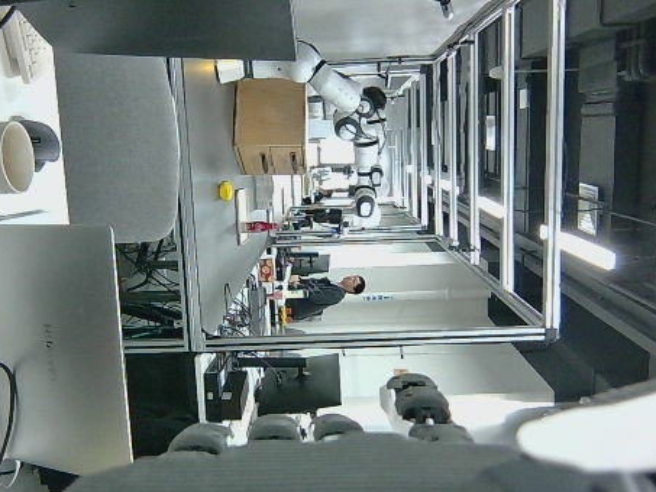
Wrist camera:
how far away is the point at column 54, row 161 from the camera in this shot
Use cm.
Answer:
93.5 cm.
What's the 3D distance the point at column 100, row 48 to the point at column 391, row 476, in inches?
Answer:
I get 35.0 in.
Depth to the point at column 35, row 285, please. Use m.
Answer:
The depth is 0.825 m.
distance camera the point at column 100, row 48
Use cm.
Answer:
Depth: 87.9 cm.
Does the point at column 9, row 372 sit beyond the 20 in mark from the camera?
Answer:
Yes
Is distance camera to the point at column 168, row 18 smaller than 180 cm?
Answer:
Yes
